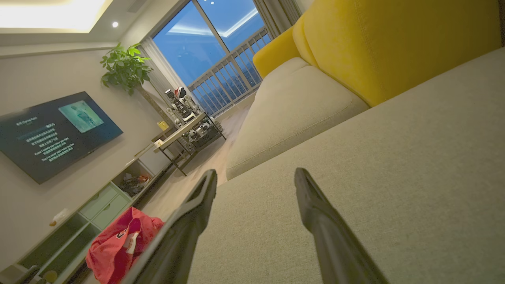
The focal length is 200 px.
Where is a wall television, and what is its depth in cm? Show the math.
Position in the image: (55, 134)
Edge pixels: (38, 104), (74, 163)
Size in the image = sqrt((74 - 38)^2 + (163 - 104)^2) = 69 px
Real size ≈ 72.2 cm
Depth = focal length * real size / size in the image = 200 * 72.2 / 69 = 209.3 cm
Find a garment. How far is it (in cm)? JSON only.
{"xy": [118, 244], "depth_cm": 39.7}
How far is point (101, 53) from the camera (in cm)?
304.4
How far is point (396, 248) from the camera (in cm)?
18.0
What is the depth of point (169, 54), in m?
3.676
